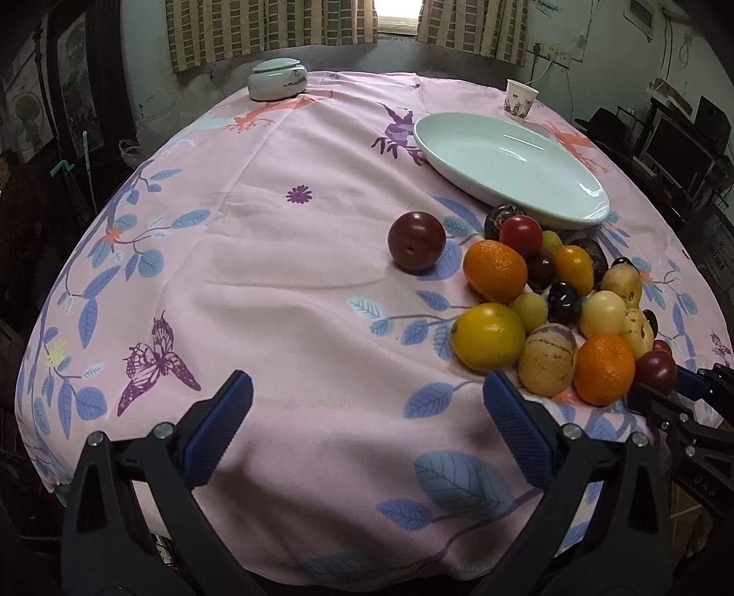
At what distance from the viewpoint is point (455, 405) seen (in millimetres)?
129

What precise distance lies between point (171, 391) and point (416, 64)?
1330mm

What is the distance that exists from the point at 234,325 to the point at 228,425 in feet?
0.289

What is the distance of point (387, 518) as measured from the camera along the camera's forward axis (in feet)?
0.301

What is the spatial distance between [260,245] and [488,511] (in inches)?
8.91

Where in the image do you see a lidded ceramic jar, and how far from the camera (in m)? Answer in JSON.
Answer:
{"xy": [278, 78], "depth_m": 0.441}

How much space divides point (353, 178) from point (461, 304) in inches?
6.65

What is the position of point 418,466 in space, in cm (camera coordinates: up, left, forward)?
(-7.9, -2.3, 10.8)

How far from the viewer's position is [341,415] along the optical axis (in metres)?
0.128

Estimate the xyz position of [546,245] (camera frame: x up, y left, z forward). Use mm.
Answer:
(37, -147, 196)

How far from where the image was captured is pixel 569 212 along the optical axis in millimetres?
250

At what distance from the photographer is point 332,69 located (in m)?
0.936

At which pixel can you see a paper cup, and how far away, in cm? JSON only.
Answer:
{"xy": [521, 99], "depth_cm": 41.3}

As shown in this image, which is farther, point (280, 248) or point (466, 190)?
point (466, 190)

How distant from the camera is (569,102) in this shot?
2.904ft

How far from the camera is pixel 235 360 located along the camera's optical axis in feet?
0.476

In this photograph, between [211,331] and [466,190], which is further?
[466,190]

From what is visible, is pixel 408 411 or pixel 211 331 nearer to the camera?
pixel 408 411

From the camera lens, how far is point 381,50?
33.85 inches
